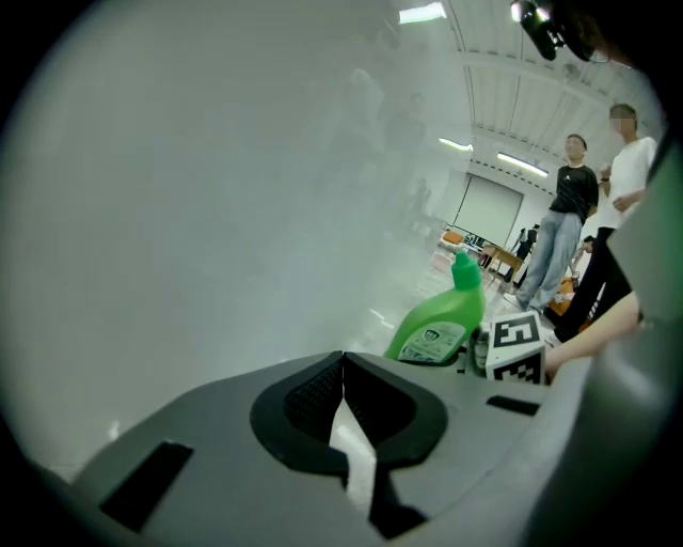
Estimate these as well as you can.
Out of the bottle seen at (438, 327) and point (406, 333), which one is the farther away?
point (406, 333)
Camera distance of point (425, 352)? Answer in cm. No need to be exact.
19
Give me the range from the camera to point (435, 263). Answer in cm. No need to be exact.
146
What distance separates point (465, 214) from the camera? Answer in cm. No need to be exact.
421
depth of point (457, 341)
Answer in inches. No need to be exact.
7
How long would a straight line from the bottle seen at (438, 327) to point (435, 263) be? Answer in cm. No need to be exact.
154
